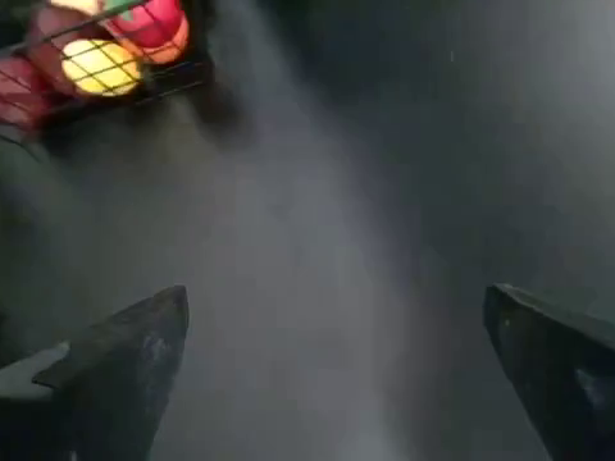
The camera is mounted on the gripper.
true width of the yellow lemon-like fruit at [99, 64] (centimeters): 7.0
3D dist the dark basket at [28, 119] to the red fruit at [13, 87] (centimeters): 3.9
